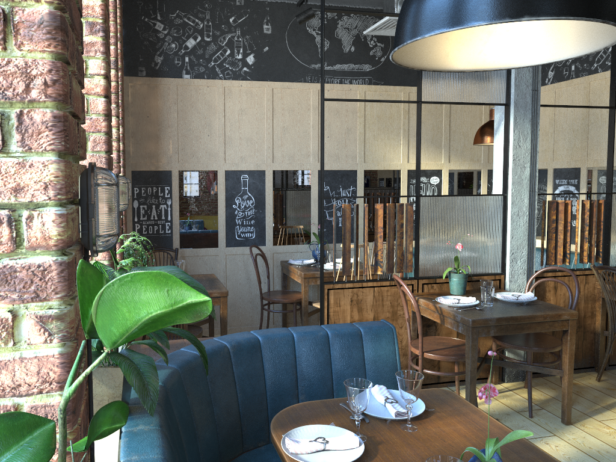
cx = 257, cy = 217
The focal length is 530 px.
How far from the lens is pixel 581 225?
13.6 feet

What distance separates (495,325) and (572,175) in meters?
2.97

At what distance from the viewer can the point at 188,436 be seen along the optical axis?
1975mm

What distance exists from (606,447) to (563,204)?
1.78 meters

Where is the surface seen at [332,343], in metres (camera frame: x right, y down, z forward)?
(0.36, 0.60, 2.52)

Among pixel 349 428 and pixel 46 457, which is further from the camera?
pixel 349 428

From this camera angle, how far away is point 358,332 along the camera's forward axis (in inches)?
101

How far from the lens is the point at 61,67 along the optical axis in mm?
701

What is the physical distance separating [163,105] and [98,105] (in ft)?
10.8

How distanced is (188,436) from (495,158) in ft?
10.5

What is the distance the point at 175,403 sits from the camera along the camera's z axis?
76.4 inches

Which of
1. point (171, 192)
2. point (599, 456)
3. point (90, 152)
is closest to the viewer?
point (90, 152)

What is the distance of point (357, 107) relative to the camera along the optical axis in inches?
217

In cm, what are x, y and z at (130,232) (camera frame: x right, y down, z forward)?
(-122, 14, 506)

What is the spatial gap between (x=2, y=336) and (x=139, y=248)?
131 inches

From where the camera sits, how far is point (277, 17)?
5270 millimetres

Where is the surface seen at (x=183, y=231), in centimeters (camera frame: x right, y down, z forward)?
(-73, 14, 519)

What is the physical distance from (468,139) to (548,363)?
118 inches

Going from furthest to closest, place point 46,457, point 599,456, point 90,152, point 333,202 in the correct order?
point 333,202
point 599,456
point 90,152
point 46,457

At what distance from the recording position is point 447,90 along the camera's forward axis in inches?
150

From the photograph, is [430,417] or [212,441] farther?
[212,441]

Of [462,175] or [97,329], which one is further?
[462,175]

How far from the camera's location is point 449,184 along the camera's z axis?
580 cm
